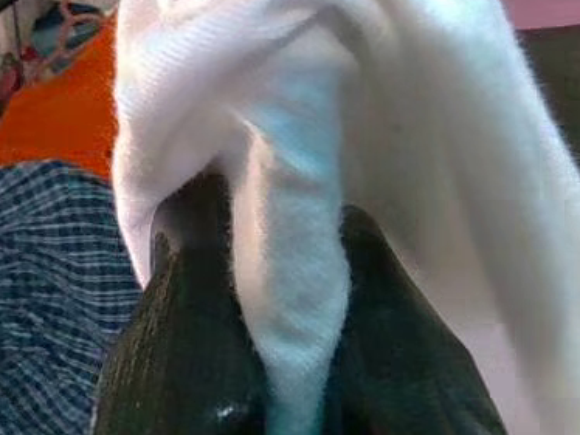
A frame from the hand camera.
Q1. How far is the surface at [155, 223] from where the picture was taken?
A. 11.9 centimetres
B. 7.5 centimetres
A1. B

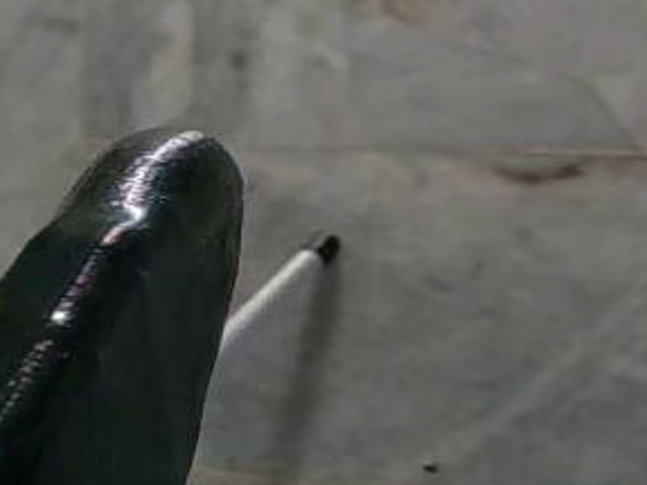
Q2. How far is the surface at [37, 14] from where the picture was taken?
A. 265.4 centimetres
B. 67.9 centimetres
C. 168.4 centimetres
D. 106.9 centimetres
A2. D

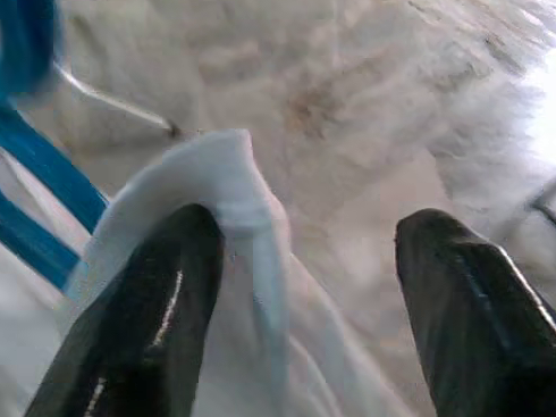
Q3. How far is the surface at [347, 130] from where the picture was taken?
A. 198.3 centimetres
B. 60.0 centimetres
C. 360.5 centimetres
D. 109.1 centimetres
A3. D

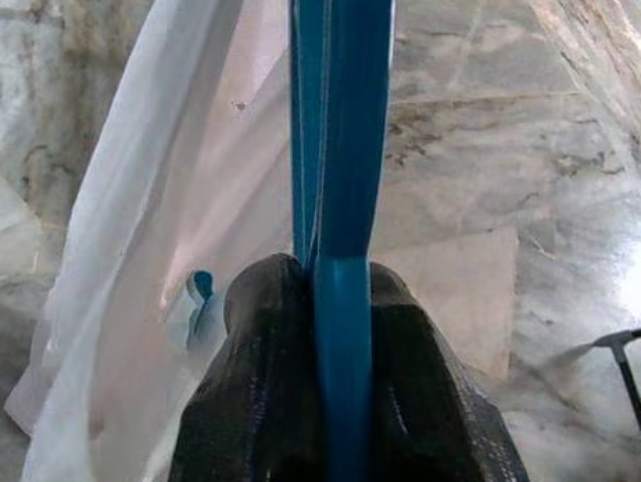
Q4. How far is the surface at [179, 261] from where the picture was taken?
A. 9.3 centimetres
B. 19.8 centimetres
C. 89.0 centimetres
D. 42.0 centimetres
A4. B

